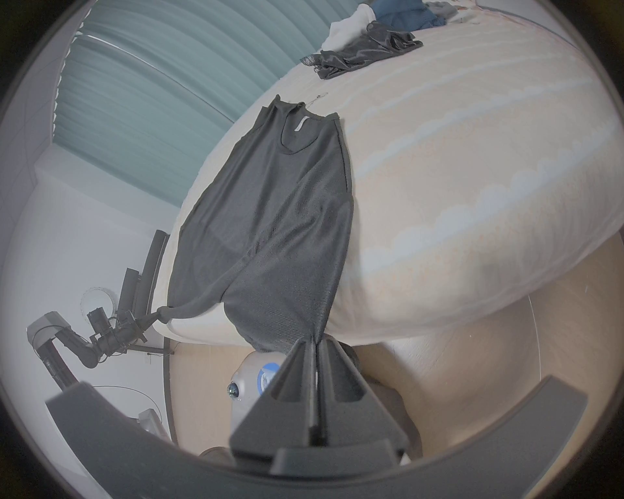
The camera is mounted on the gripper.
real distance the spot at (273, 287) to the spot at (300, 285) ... 3 centimetres
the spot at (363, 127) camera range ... 15 centimetres
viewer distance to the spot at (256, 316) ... 15 centimetres
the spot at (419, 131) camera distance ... 11 centimetres
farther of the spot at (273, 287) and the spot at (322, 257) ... The spot at (273, 287)
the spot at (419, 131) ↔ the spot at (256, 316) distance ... 21 centimetres
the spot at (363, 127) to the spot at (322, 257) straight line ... 14 centimetres
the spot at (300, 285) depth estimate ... 12 centimetres
